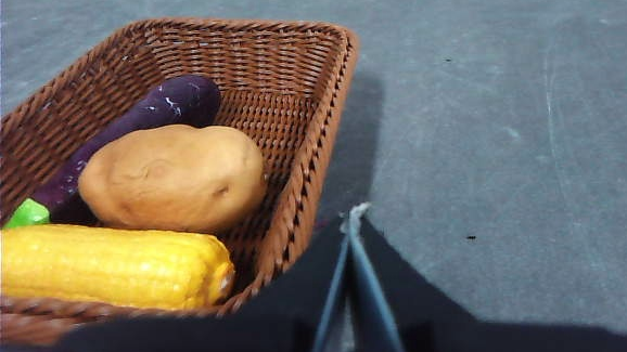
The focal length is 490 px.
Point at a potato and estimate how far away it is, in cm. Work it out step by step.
Pixel: (179, 178)
Endpoints: (80, 175), (266, 181)
Size in pixels = sqrt((266 - 80)^2 + (181 - 175)^2) = 186 px
Actual size: about 9.1 cm
Distance from the camera = focal length * actual size / size in pixels = 490 * 9.1 / 186 = 24.0 cm
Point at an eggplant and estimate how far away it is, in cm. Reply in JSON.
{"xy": [187, 99], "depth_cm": 32.8}
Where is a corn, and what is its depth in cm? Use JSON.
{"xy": [138, 268], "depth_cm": 20.5}
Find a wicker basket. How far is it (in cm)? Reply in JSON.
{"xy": [280, 73], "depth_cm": 40.4}
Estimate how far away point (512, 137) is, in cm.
38.1
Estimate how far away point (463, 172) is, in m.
0.346
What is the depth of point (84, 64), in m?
0.342
